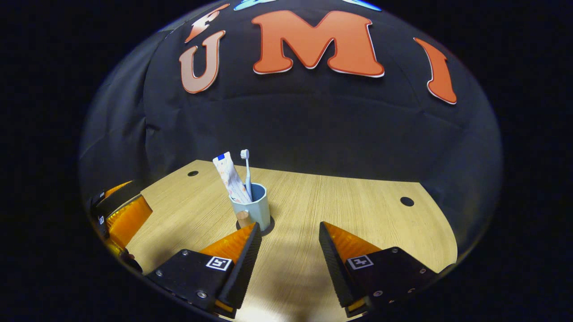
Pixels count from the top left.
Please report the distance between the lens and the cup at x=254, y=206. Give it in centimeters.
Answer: 26 cm
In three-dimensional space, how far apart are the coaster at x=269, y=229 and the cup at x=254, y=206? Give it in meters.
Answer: 0.11 m
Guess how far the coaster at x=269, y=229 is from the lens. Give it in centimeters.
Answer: 32 cm
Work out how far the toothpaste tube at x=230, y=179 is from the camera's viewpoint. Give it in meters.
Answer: 0.26 m
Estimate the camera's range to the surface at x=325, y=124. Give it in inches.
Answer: 16 in
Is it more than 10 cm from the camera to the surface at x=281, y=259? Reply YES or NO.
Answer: YES
